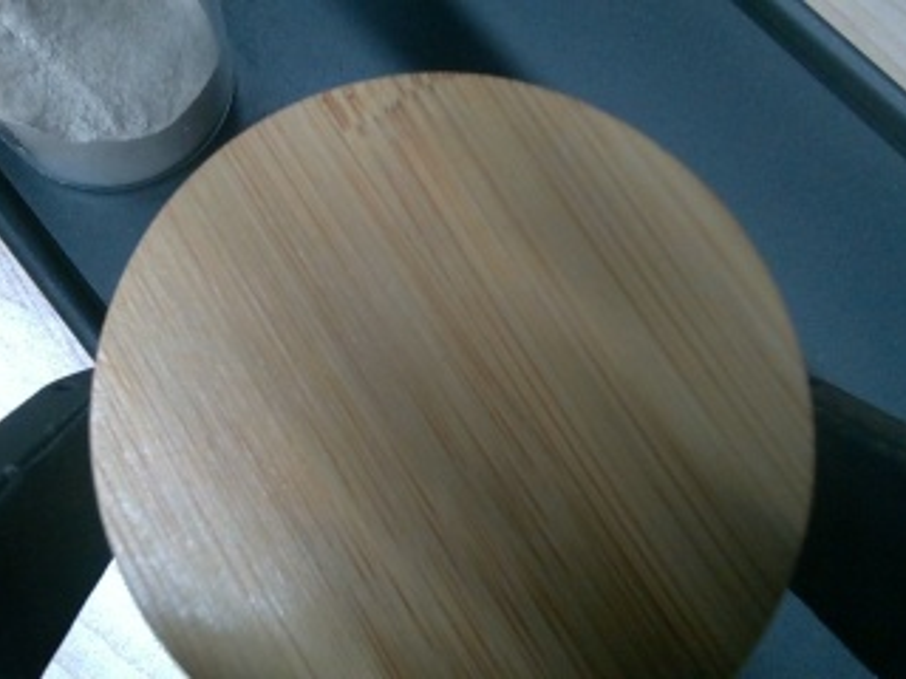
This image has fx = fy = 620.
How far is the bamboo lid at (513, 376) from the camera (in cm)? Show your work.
True span ≈ 6.0 cm
Edge pixels: (94, 376), (805, 376)
Span in pixels = 805 - 94 = 711 px
Distance = focal length × true span / span in pixels = 620 × 6.0 / 711 = 5.2 cm
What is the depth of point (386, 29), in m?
0.166
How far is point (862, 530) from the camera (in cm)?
6.6
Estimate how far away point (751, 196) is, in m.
0.157
